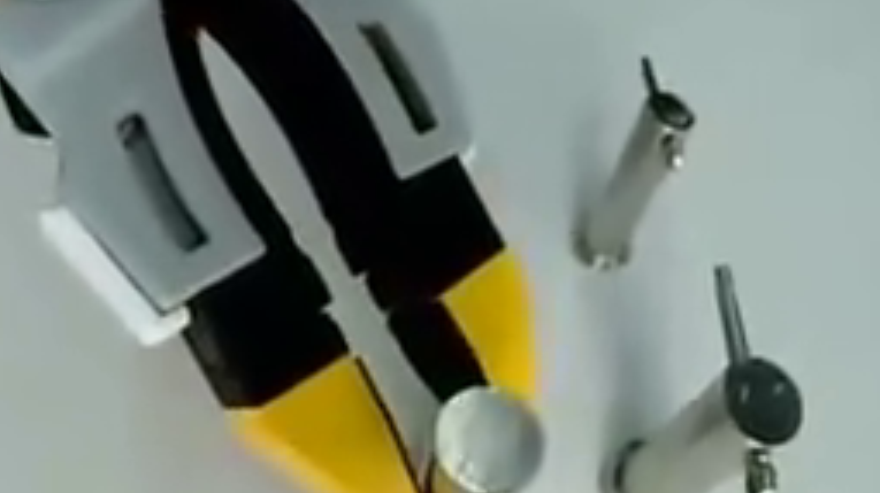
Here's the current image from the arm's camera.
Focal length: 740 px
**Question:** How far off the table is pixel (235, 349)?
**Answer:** 72 mm

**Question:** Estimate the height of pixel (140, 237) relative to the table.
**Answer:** 84 mm

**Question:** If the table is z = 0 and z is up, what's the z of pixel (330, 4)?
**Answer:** 90 mm

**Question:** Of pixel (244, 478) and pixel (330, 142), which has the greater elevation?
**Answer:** Pixel (330, 142)

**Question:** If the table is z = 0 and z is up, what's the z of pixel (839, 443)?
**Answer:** 0 mm

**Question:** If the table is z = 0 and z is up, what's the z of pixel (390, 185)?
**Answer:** 69 mm

